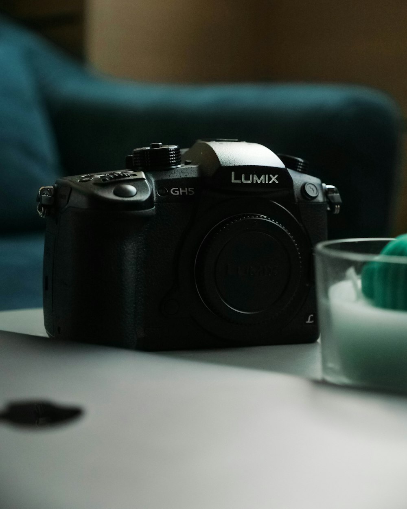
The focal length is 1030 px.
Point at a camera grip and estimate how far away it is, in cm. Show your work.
Location: (94, 277)
Edges: (93, 209), (95, 343)
Apparent size = √((95 − 93)² + (343 − 209)²) = 134 px
Real size ≈ 6.1 cm
Distance from the camera = focal length × real size / apparent size = 1030 × 6.1 / 134 = 46.9 cm
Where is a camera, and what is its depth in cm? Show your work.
Location: (185, 249)
Edges: (45, 266), (326, 233)
Apparent size = √((326 − 45)² + (266 − 233)²) = 283 px
Real size ≈ 13.2 cm
Distance from the camera = focal length × real size / apparent size = 1030 × 13.2 / 283 = 48.0 cm
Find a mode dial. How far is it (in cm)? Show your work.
Location: (154, 157)
Edges: (125, 161), (180, 154)
Apparent size = √((180 − 125)² + (161 − 154)²) = 55 px
Real size ≈ 2.6 cm
Distance from the camera = focal length × real size / apparent size = 1030 × 2.6 / 55 = 48.7 cm
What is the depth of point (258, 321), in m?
0.487
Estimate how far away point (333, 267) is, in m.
0.378
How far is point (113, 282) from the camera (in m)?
0.470
